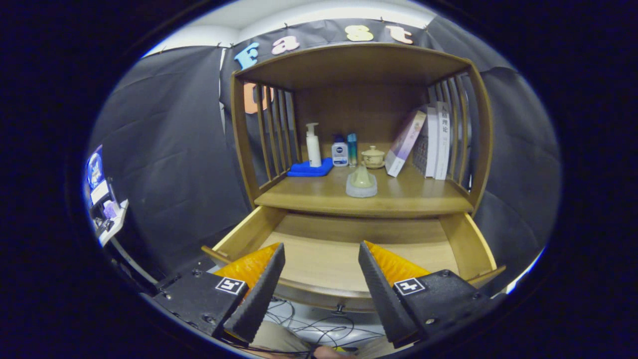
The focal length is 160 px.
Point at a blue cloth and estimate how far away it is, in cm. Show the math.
Location: (302, 170)
Edge pixels: (287, 173), (333, 165)
Size in the image = √((333 − 287)² + (173 − 165)²) = 47 px
Actual size ≈ 16.2 cm
Depth = focal length × actual size / size in the image = 160 × 16.2 / 47 = 55.1 cm
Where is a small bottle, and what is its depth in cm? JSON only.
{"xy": [340, 147], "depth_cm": 56.4}
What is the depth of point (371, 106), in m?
0.502
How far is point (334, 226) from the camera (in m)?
0.429
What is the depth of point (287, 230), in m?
0.426
